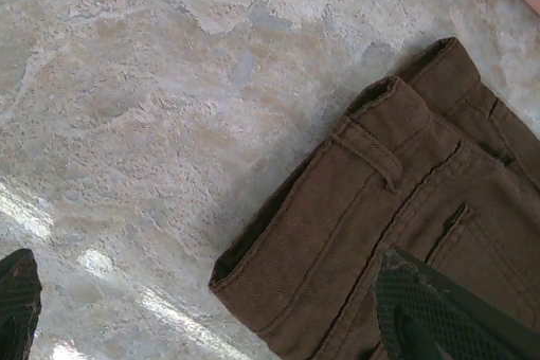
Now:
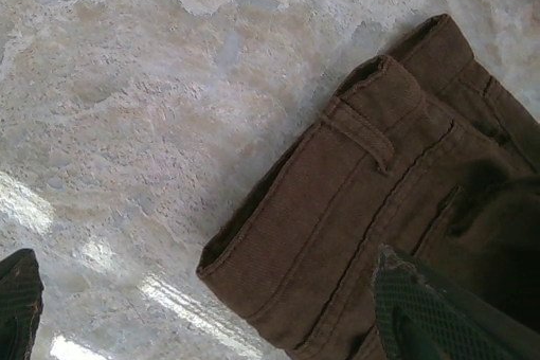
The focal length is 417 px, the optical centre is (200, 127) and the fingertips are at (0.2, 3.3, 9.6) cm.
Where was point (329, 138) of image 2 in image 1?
[340, 156]
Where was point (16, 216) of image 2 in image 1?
[33, 227]
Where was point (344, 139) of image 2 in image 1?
[354, 157]
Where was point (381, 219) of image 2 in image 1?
[389, 236]
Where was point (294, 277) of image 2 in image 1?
[305, 292]
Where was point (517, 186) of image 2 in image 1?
[523, 206]
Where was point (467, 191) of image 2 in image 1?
[474, 210]
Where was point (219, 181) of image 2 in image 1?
[231, 196]
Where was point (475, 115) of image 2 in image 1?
[481, 136]
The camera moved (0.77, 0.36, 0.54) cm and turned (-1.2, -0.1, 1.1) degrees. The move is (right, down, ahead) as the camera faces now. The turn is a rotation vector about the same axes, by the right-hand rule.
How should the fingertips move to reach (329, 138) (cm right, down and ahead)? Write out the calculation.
Same point in image 1: (340, 156)
Lens distortion: small
Corrected for the turn = (340, 156) rotated by (1.2, 0.1, -1.1) degrees = (341, 145)
Shift in x = 341 - 329 = 12 px
Pixels from centre = 341 - 200 = 141 px
Depth = (focal length · move right - pixels from centre · move ahead) / shift = (417 · 0.77 - 141 · 0.54) / 12 = (321.09 - 76.14) / 12 = 244.95 / 12 = 20.4 cm
Right of the camera = (x - centre x) · depth / focal length = (329 - 200) · 20.4 / 417 = 6.3 cm
Down from the camera = (y - centre y) · depth / focal length = (138 - 127) · 20.4 / 417 = 0.5 cm
Offset = (right, down, depth) - fingertips = (6.3, 0.5, 20.4) - (0.2, 3.3, 9.6) = (6.1, -2.8, 10.8) cm
Would closing now pinch that exact spot? no
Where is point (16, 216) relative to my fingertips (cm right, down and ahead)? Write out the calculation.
Same point in image 1: (33, 227)
Lens distortion: small
Corrected for the turn = (33, 227) rotated by (1.2, 0.1, -1.1) degrees = (37, 221)
Shift in x = 37 - 16 = 21 px
Pixels from centre = 37 - 200 = -163 px
Depth = (focal length · move right - pixels from centre · move ahead) / shift = (417 · 0.77 - (-163) · 0.54) / 21 = (321.09 - (-88.02)) / 21 = 409.11 / 21 = 19.5 cm
Right of the camera = (x - centre x) · depth / focal length = (16 - 200) · 19.5 / 417 = -8.6 cm
Down from the camera = (y - centre y) · depth / focal length = (216 - 127) · 19.5 / 417 = 4.2 cm
Offset = (right, down, depth) - fingertips = (-8.6, 4.2, 19.5) - (0.2, 3.3, 9.6) = (-8.8, 0.9, 9.9) cm
Would closing now pinch that exact spot? no
